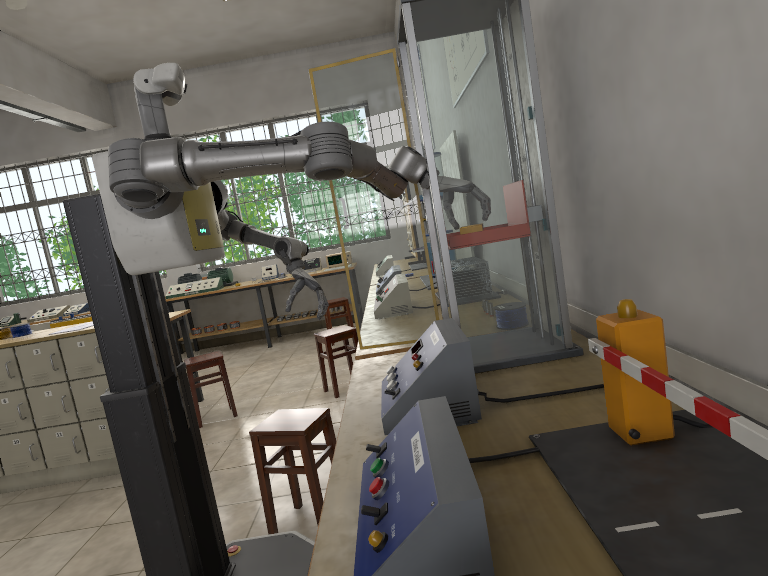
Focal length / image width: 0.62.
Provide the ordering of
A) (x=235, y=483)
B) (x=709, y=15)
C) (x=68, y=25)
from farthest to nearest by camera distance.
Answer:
(x=68, y=25), (x=235, y=483), (x=709, y=15)

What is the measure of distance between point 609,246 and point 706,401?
2.370ft

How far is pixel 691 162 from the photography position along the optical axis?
2.706ft

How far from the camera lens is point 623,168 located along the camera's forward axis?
1.053 m

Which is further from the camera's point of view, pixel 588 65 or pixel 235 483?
pixel 235 483

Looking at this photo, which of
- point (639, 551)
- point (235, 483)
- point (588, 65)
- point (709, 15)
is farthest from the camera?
point (235, 483)

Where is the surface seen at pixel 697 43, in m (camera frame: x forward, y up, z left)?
(0.761, 0.381, -0.488)

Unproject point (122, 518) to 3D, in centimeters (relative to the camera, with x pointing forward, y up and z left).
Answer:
(241.0, -113.7, 129.0)

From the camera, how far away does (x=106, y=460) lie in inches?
115.50

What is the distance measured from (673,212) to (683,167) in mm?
88

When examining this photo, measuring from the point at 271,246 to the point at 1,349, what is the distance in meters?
2.154

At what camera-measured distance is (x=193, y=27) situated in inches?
194.38

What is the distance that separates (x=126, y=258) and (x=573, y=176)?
45.05 inches

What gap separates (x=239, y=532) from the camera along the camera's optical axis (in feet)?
6.943

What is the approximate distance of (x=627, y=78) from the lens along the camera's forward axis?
97.6 cm

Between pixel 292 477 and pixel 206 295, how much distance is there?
3972 millimetres

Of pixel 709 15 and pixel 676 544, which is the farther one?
pixel 709 15

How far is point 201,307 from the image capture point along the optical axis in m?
6.381

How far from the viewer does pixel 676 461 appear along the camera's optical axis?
28.01 inches

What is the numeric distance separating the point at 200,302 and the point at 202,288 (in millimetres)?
734

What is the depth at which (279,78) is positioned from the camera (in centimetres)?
601.5

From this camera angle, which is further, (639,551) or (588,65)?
(588,65)

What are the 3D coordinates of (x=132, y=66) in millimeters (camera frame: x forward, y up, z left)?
(5629, 2551, 2897)
